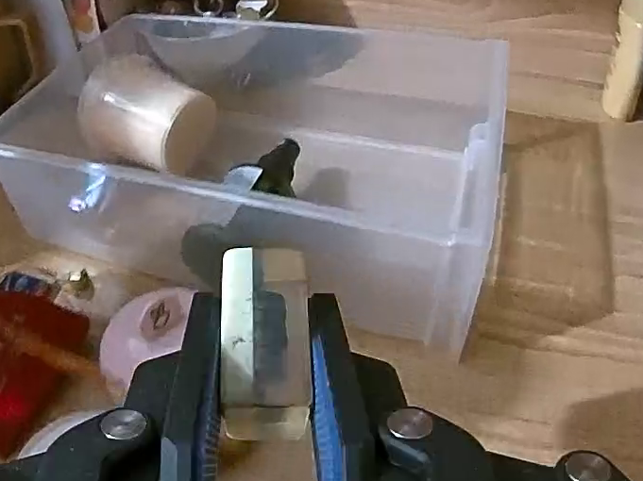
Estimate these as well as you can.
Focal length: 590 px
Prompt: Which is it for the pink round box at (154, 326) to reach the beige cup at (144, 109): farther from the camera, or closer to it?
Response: farther

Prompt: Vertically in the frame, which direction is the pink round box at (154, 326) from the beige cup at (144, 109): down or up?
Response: down

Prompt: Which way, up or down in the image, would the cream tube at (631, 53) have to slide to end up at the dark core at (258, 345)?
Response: down

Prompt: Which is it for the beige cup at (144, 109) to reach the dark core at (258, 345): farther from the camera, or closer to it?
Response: closer

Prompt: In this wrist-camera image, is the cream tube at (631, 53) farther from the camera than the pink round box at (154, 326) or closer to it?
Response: farther

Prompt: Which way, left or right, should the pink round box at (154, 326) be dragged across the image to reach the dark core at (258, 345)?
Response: right

